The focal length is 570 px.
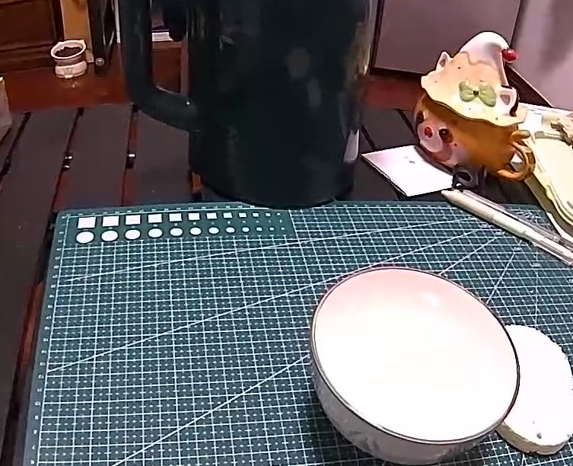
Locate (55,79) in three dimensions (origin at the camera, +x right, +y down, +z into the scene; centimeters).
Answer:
(-78.6, -57.8, 185.4)

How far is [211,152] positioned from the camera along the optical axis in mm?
466

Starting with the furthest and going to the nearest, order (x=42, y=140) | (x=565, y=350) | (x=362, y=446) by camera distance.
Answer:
(x=42, y=140), (x=565, y=350), (x=362, y=446)

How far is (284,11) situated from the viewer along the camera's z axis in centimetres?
38.1

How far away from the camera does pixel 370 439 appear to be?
256 mm

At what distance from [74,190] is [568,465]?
1.452 feet

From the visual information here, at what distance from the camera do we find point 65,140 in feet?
1.78

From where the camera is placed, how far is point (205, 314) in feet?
1.23

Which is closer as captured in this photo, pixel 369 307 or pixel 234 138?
pixel 369 307

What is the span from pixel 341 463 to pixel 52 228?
0.30 meters

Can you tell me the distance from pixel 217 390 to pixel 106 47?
1.86 metres

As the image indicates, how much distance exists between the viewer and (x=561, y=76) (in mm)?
1779

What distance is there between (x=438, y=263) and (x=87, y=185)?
30.6 centimetres

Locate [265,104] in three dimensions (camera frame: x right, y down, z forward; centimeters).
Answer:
(-1.4, -9.8, 42.5)

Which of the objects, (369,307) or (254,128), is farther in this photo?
(254,128)

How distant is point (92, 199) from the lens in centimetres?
46.6

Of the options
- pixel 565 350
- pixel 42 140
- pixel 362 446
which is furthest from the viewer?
pixel 42 140

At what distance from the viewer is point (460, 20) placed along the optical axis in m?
1.88

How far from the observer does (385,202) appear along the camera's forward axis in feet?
1.64

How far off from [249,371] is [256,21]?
24.1 centimetres

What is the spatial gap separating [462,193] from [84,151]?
358 mm

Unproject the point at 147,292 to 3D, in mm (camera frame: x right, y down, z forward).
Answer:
(-97, 40, 385)

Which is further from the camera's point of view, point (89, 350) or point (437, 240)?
point (437, 240)
